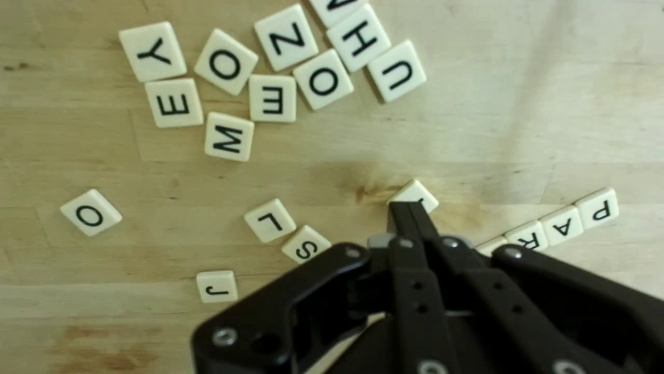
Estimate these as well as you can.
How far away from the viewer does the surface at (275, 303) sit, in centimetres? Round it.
I'd say 10 cm.
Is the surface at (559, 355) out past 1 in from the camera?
Yes
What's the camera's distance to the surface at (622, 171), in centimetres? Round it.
The surface at (622, 171) sits about 19 cm away.
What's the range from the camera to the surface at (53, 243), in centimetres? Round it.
It's about 18 cm away.
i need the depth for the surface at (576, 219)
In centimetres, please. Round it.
The surface at (576, 219) sits about 20 cm away.
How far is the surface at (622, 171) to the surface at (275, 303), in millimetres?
Roughly 185 mm.
